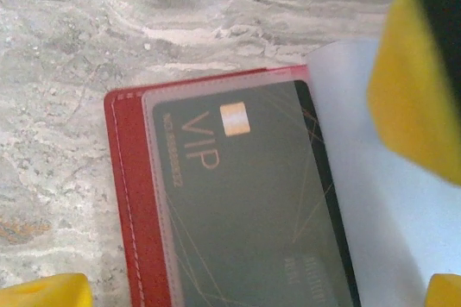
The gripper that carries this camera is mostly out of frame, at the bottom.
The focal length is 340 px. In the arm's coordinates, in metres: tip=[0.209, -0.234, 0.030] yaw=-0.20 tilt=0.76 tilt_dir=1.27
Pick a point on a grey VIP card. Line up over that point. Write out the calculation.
Grey VIP card: at (270, 294)
Spot straight below the gripper: (254, 291)
Gap right in the image ~ 0.004 m
Gap up in the image ~ -0.001 m
Image right, in the arm's axes = (cos(yaw), sin(yaw)) = (cos(-0.20), sin(-0.20)) = (0.980, -0.199)
Image up, in the arm's axes = (-sin(yaw), cos(yaw)) = (0.199, 0.980)
Move = gap right * image right + gap up * image up = 0.004 * (0.980, -0.199) + (-0.001) * (0.199, 0.980) = (0.004, -0.002) m
New position = tip + move = (0.209, -0.234) + (0.004, -0.002) = (0.213, -0.236) m
Length of the move = sqrt(0.004**2 + (-0.002)**2) = 0.004 m
Already lined up (within 0.02 m)? 0.004 < 0.02, so yes
